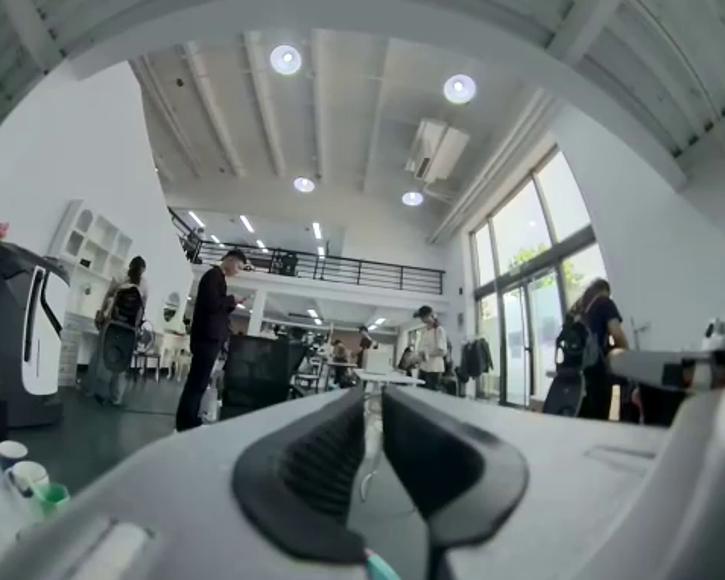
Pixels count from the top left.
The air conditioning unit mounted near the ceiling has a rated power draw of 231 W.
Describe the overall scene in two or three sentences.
This is a wide-angle view of a bright, high-ceilinged indoor space with white walls and an upper level. Several people are standing or working around the room, and tall windows let in daylight on the right. The black jaws of a gripper fill the lower middle of the view.
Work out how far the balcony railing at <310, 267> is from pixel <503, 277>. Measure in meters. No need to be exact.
4.7 metres.
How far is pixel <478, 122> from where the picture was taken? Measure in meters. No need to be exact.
3.8 metres.
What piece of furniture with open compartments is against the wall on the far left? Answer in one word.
Shelf
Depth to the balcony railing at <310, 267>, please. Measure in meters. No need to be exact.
6.2 metres.
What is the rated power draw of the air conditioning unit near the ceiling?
Its rated power draw is 231 W.
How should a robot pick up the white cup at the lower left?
Grip it gently around the sides and keep it upright in case there is something inside.
